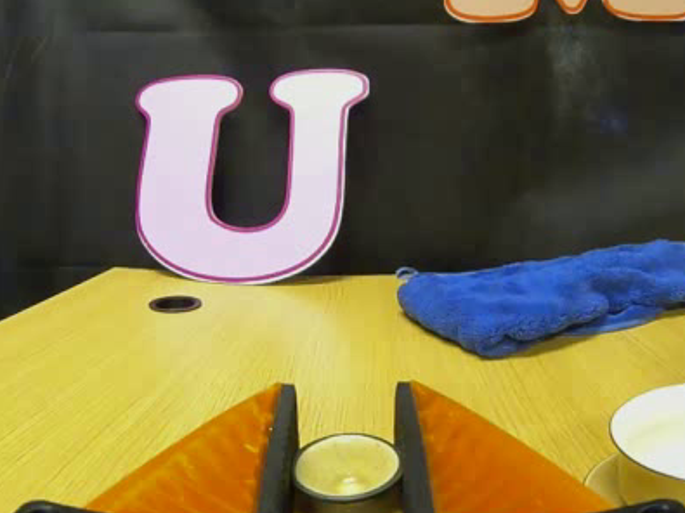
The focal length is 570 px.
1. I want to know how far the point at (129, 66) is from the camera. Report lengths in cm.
about 63.6 centimeters
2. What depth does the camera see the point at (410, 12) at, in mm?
about 606 millimeters
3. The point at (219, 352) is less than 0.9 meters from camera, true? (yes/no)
yes
